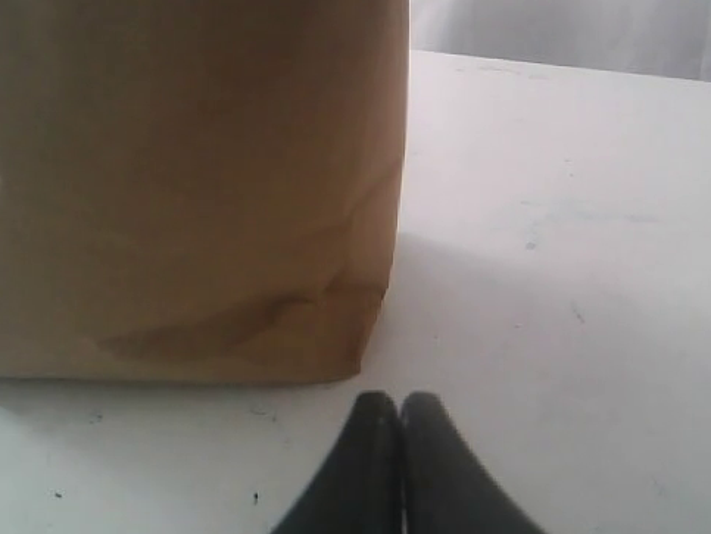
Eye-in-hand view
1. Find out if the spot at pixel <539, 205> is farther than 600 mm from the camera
nope
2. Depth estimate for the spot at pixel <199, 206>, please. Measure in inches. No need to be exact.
approx. 11 in
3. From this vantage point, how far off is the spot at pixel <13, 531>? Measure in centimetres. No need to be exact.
approx. 31 cm
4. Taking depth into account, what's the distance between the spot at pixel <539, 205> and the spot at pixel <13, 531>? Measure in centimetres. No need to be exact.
approx. 36 cm
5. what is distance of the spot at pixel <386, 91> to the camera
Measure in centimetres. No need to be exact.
approx. 27 cm
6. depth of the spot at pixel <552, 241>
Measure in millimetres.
approx. 457 mm
